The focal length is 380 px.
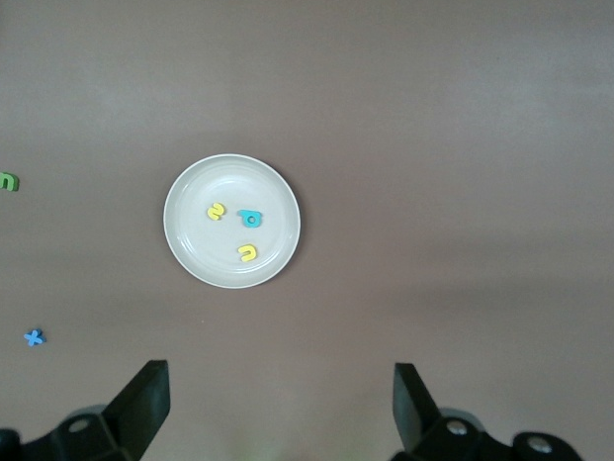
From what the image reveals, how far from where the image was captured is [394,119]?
545mm

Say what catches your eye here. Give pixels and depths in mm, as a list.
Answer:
- beige plate (189, 239): 576 mm

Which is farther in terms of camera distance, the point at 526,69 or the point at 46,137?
the point at 46,137

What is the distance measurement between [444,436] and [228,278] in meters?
0.507

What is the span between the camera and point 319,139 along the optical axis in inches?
21.80

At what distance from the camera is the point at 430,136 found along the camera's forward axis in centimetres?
54.9

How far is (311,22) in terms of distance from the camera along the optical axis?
1.718 ft

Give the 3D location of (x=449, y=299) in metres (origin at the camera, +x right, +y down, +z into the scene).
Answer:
(0.223, 0.108, 0.595)

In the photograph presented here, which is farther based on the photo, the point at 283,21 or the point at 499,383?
the point at 499,383

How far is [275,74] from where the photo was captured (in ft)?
1.765

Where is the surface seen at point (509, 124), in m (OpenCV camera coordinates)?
(0.290, -0.152, 0.543)

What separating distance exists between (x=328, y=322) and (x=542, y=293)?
33.7 cm

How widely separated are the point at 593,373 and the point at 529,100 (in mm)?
450

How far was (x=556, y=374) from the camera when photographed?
0.615 meters

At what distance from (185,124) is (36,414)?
0.563 meters

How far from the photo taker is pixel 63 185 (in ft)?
1.893

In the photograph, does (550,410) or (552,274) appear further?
(550,410)

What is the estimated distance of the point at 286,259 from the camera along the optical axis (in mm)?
568
